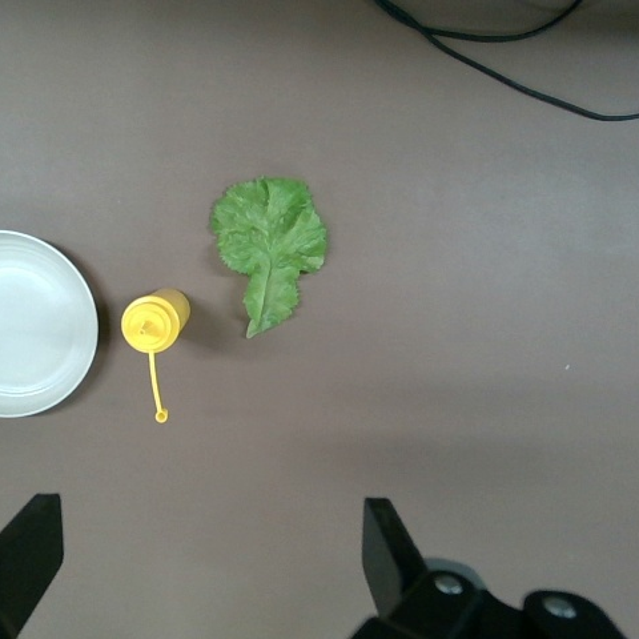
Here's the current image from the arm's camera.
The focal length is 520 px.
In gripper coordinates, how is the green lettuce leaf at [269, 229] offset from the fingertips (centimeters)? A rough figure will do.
right: 3cm, then up: 11cm, then forward: 39cm
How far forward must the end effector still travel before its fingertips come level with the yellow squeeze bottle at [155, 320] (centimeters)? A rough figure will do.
25cm
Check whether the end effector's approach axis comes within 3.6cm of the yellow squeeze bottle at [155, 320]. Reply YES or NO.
NO
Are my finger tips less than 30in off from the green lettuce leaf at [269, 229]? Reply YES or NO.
YES
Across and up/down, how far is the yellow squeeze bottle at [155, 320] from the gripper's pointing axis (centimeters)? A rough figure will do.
left: 6cm, then up: 3cm
